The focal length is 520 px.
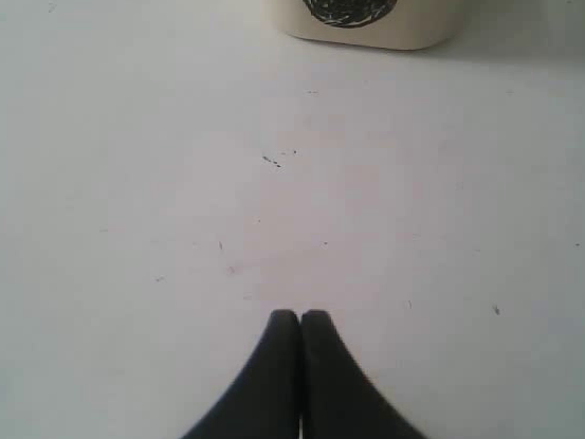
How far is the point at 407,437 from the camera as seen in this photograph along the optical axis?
0.071m

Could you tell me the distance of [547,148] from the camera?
13.07 inches

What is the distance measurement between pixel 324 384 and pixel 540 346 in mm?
192

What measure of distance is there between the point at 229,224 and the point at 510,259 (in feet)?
0.491

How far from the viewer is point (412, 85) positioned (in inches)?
14.72

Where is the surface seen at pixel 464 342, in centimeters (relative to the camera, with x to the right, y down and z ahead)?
(7.9, 5.6, 24.1)

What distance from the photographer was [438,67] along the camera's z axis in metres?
0.388

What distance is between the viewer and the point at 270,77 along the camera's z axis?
0.377m

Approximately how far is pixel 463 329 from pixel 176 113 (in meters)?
0.224

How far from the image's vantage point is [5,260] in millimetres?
267

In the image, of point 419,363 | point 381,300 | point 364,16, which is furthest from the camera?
point 364,16

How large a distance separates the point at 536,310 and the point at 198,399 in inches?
6.43

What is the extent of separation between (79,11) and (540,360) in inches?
16.54

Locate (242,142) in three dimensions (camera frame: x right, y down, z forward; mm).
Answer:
(-32, -49, 330)

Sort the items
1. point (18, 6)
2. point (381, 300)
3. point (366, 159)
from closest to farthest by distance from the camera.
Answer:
point (381, 300)
point (366, 159)
point (18, 6)

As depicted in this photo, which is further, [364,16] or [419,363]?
[364,16]

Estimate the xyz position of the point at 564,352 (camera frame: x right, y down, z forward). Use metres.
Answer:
(0.123, 0.060, 0.239)

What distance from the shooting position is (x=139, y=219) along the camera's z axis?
0.286 m

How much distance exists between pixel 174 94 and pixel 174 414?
0.732 ft

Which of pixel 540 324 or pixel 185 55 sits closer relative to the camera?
pixel 540 324

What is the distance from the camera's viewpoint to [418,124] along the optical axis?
34.5 centimetres

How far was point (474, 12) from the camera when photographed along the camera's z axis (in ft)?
1.446

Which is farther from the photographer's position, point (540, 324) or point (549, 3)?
point (549, 3)
